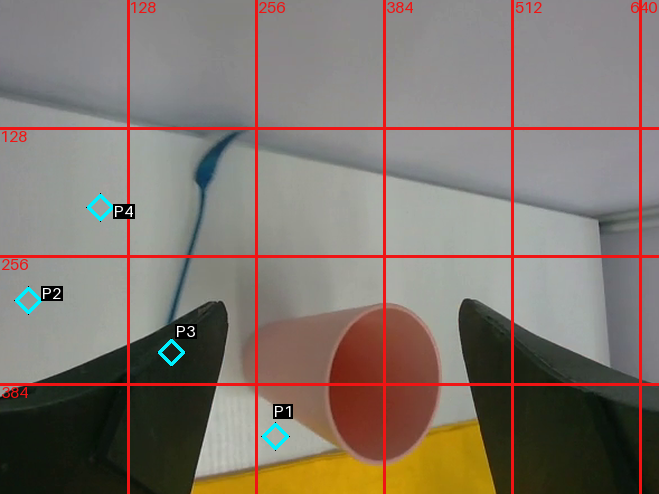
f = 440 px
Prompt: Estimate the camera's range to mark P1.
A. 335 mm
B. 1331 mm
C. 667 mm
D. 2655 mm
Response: A

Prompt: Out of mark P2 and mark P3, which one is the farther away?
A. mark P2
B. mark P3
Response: A

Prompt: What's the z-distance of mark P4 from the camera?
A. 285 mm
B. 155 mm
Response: A

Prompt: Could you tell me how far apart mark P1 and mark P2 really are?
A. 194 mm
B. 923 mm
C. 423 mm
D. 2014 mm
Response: A

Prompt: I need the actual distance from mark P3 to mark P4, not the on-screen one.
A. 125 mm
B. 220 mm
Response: B

